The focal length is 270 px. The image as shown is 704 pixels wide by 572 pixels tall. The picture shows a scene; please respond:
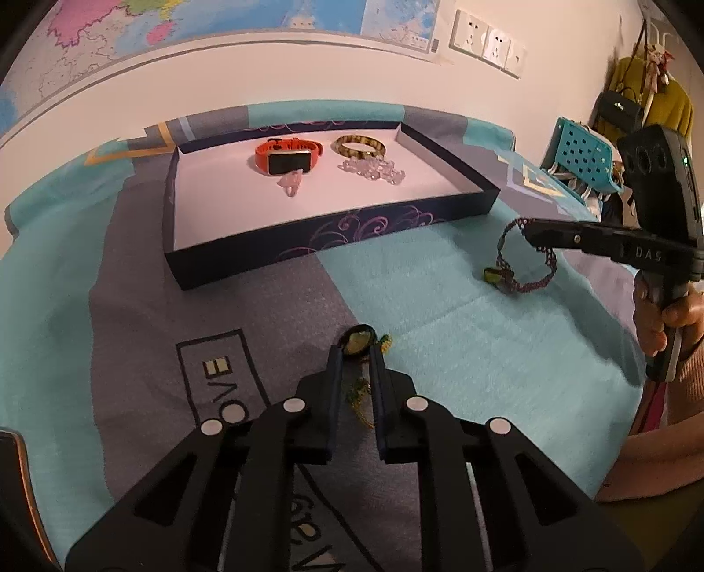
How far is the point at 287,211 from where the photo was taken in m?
0.21

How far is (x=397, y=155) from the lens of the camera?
0.31 m

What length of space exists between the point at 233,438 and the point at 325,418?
29 mm

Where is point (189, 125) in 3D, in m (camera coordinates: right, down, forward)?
(-0.208, -0.201, 0.252)

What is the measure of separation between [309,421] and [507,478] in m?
0.06

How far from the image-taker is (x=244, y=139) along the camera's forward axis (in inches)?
10.02

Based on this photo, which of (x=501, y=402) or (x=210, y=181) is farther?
(x=210, y=181)

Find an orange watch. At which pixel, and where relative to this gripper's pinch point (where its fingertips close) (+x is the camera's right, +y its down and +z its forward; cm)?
[286,156], offset (-6.2, -15.2, 9.5)

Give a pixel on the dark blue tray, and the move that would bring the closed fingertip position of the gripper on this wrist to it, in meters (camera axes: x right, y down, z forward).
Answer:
[335,238], offset (-0.013, -0.066, 0.052)

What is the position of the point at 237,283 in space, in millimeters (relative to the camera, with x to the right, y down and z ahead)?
(-72, 0, 157)

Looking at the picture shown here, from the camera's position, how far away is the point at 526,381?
0.457 feet

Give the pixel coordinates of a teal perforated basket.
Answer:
(581, 154)

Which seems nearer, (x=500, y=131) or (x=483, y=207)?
(x=483, y=207)

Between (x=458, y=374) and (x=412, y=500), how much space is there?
7.5 cm

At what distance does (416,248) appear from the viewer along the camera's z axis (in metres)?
0.20

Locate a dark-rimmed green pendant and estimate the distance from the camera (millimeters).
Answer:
(357, 341), 141 millimeters

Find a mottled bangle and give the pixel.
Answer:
(359, 145)

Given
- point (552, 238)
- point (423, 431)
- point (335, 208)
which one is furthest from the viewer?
point (335, 208)

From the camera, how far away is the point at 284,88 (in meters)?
0.29

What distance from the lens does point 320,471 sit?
0.320ft

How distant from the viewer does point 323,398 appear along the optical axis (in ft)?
0.27

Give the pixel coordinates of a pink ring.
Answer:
[291, 183]

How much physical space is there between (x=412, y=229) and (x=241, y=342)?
0.16 m
